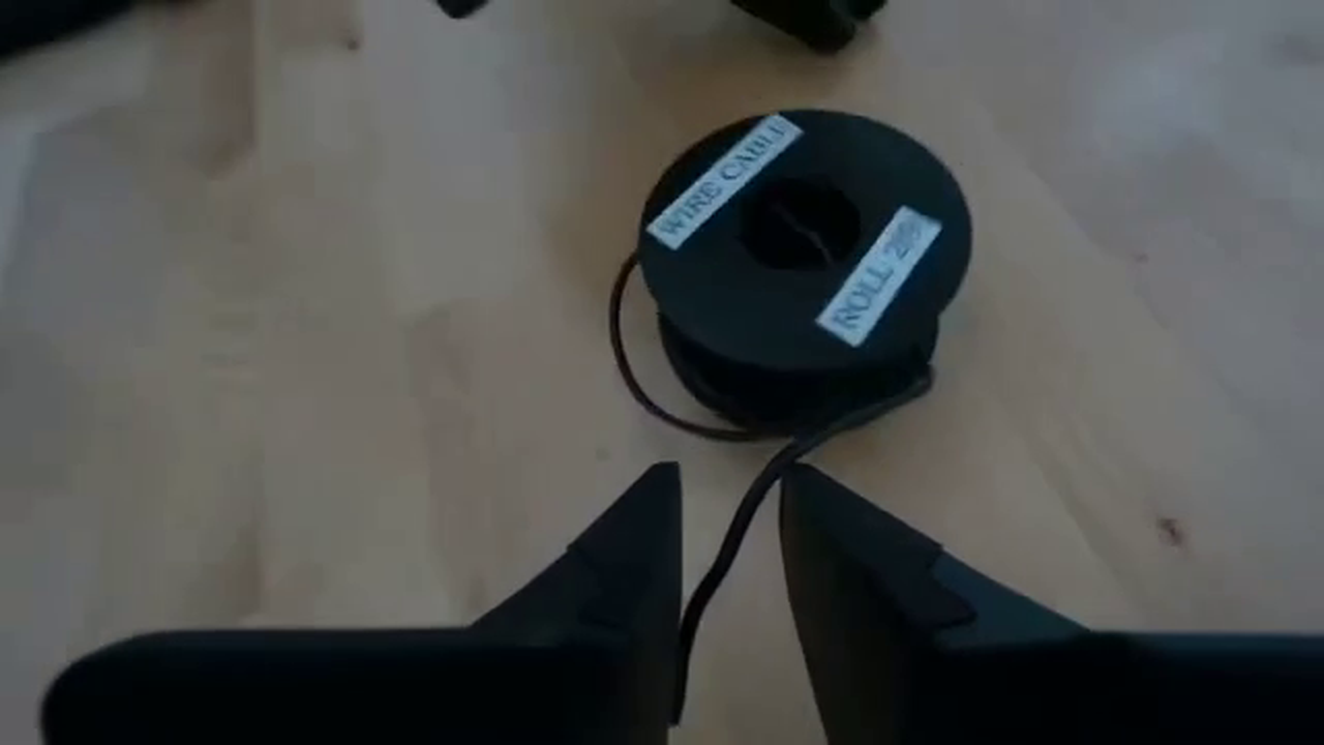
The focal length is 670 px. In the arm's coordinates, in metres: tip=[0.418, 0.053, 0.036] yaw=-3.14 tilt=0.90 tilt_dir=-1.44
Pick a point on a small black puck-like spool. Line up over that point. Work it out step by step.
Small black puck-like spool: pixel (797, 249)
Going straight down, the gripper lands at: (746, 552)
Error right in the picture ≈ 0.015 m
Error up in the picture ≈ 0.053 m
Picture right, in the arm's axes = (cos(yaw), sin(yaw)) = (cos(-3.14), sin(-3.14)) = (-1.000, -0.002)
Picture up, in the arm's axes = (-sin(yaw), cos(yaw)) = (0.002, -1.000)
Move = error right · picture right + error up · picture up = 0.015 · (-1.000, -0.002) + 0.053 · (0.002, -1.000) = (-0.015, -0.053) m
New position = tip + move = (0.418, 0.053) + (-0.015, -0.053) = (0.403, 0.000) m
Length of the move = √((-0.015)² + (-0.053)²) = 0.055 m
Already lined up (within 0.02 m)? 0.055 ≥ 0.02, so no
